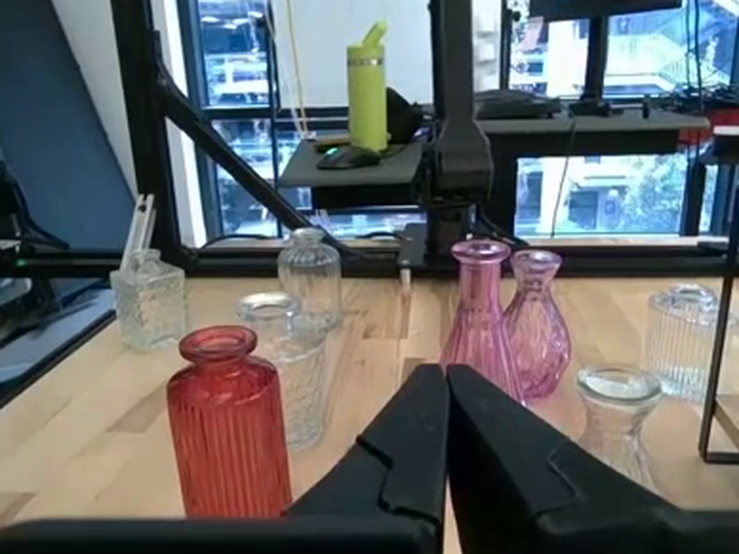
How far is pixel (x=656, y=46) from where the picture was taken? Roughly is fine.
~2.7 metres
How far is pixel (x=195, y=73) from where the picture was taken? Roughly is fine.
~3.6 metres
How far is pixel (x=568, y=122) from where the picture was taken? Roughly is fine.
~1.2 metres
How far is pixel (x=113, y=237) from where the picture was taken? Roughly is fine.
~3.5 metres
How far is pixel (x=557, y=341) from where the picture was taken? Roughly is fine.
~0.5 metres
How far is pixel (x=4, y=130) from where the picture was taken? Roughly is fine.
~2.7 metres
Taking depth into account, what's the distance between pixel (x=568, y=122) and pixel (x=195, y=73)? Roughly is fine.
~2.9 metres
